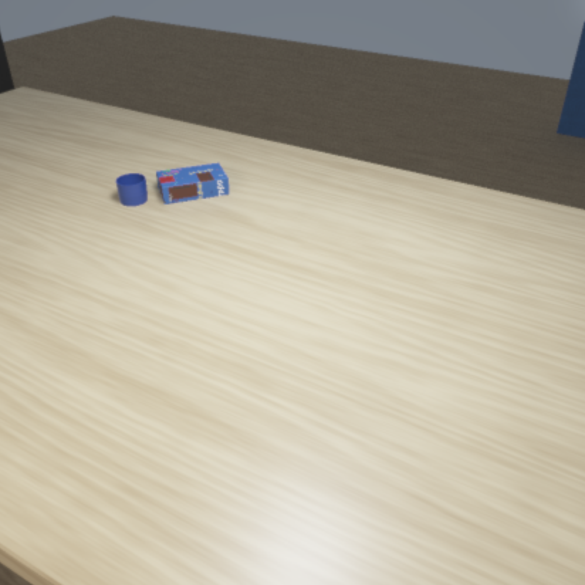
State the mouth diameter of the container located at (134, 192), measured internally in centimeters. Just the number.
3.9
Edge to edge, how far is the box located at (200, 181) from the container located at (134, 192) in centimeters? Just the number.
1.8
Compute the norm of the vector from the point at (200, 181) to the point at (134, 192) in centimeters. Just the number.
9.5
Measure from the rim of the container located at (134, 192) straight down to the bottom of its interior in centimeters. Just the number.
3.0
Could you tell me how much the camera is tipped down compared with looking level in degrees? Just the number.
36
